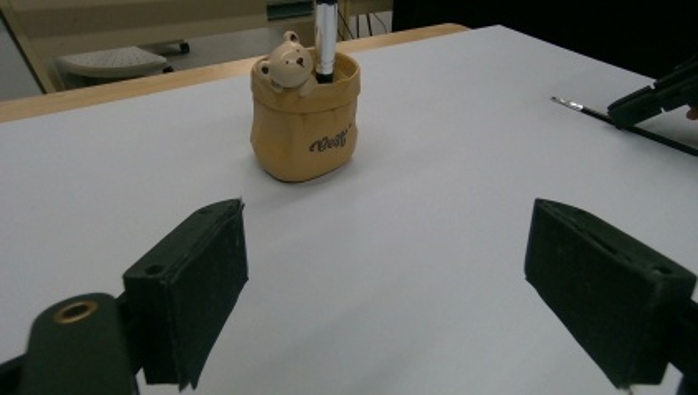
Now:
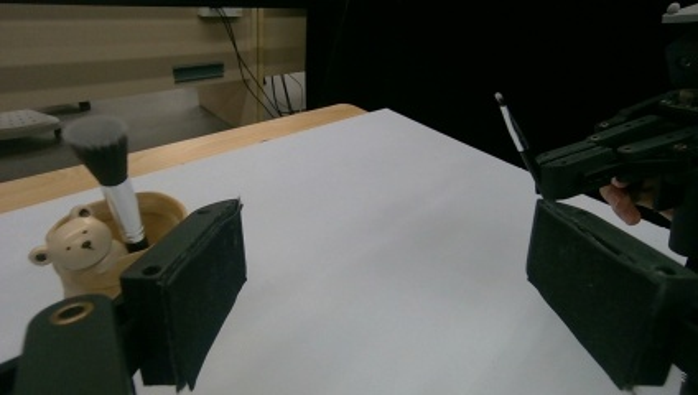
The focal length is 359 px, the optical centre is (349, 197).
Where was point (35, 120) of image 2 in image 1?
[148, 60]
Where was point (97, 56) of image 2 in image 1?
out of view
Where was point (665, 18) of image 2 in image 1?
out of view
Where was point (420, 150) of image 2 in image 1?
[541, 61]
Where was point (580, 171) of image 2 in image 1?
moved
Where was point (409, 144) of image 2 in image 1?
[527, 55]
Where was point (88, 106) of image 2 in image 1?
[187, 48]
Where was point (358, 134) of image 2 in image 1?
[472, 45]
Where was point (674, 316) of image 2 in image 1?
on the gripper
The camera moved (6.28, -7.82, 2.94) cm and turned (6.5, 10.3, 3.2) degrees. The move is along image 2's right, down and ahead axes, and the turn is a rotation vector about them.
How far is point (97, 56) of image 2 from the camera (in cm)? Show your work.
Same point in image 1: out of view, so can't triangulate
Estimated depth ~ 119.7 cm
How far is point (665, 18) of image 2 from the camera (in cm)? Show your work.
Same point in image 1: out of view, so can't triangulate
Estimated depth ~ 21.4 cm
